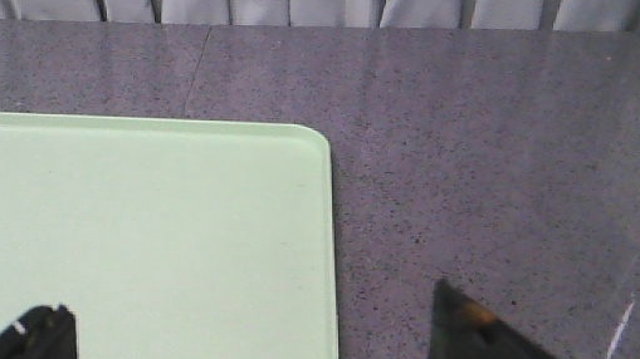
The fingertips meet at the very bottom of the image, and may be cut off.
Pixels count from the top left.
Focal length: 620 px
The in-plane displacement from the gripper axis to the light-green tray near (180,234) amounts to 4 cm to the left and 11 cm down.
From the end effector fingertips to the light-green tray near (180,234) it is 30 cm.
